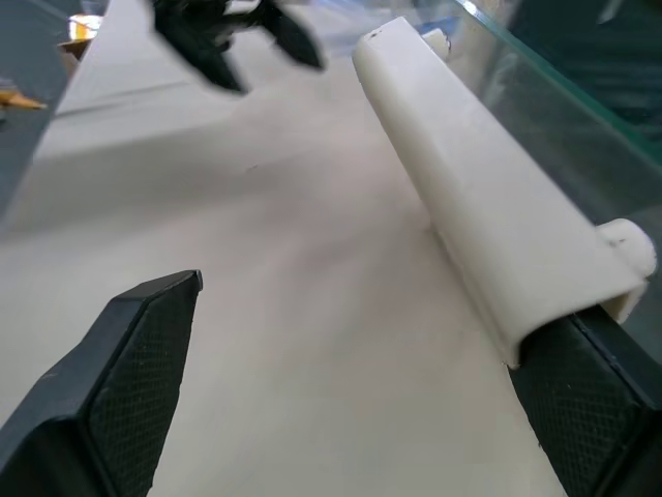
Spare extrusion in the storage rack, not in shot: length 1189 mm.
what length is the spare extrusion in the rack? 1189 mm.
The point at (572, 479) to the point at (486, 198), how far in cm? 6
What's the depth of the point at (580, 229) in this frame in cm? 8
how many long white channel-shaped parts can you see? There is one.
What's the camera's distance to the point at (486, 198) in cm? 9
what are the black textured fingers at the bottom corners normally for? Gripping and holding objects.
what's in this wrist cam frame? A close-up of a white work surface with two black textured gripper fingers in the foreground, a long white plastic part at the right, a clear panel behind it, and a blurry black object at the top.
